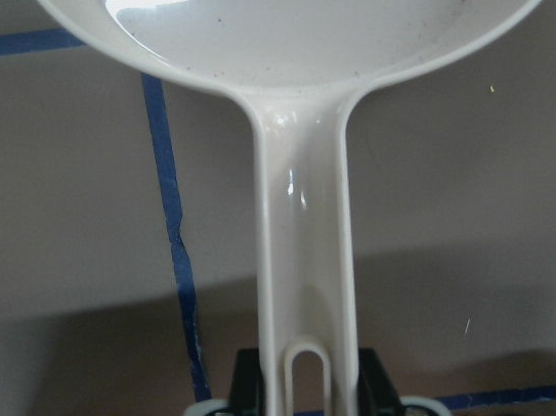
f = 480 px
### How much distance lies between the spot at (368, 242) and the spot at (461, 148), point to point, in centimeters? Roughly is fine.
The distance of the spot at (368, 242) from the spot at (461, 148) is about 7 cm.

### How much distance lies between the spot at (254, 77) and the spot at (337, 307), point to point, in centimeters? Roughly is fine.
The distance of the spot at (254, 77) from the spot at (337, 307) is about 11 cm.

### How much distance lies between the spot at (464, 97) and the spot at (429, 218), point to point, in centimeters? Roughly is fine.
The distance of the spot at (464, 97) from the spot at (429, 218) is about 6 cm.

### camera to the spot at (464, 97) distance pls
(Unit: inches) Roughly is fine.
Looking through the camera, the spot at (464, 97) is about 9 in away.

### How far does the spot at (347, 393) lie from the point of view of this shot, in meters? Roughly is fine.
The distance from the camera to the spot at (347, 393) is 0.13 m.

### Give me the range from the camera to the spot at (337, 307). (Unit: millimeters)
Seen from the camera, the spot at (337, 307) lies at a depth of 148 mm.

